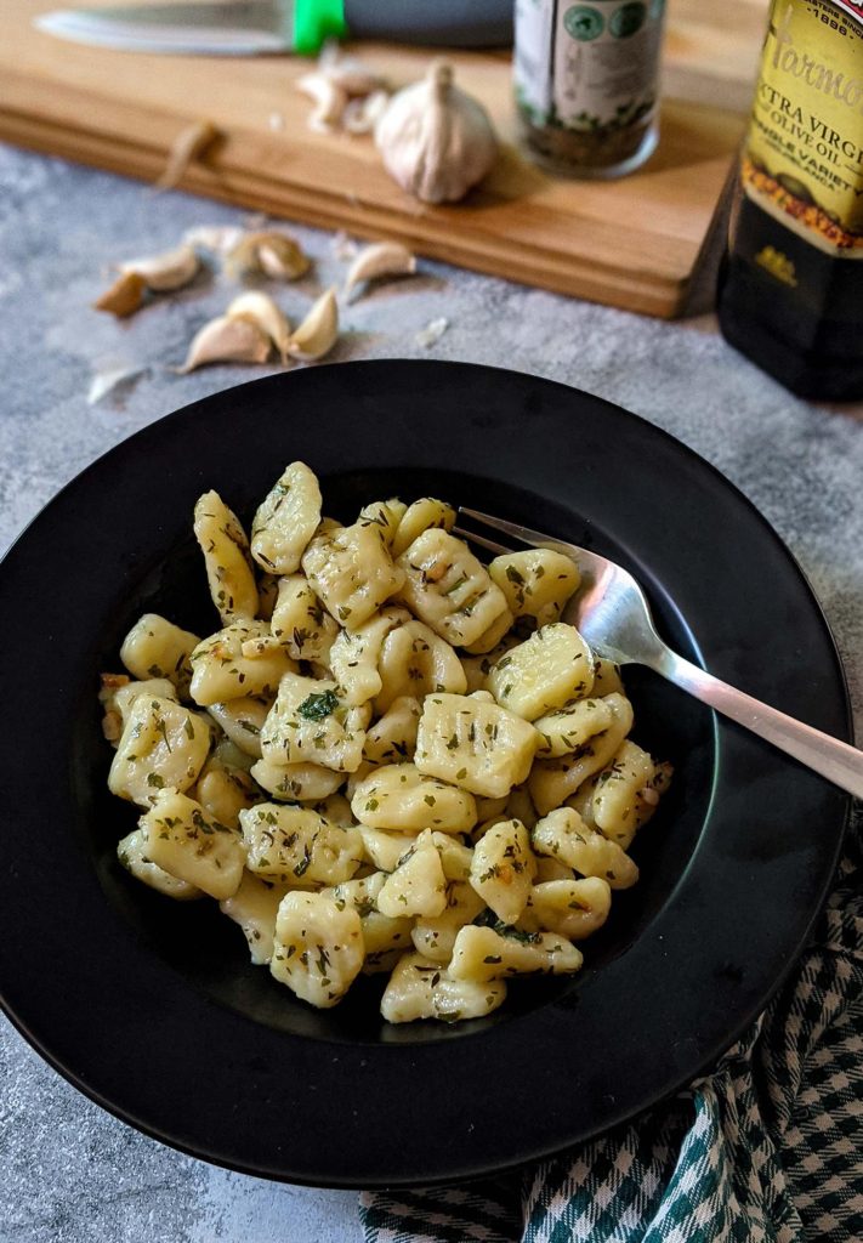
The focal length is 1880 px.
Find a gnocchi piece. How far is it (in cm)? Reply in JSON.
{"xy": [225, 558], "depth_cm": 52.8}
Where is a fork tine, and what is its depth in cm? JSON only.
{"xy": [511, 528], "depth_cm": 55.2}
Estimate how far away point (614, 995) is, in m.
0.460
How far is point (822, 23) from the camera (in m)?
0.538
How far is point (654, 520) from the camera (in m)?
0.540
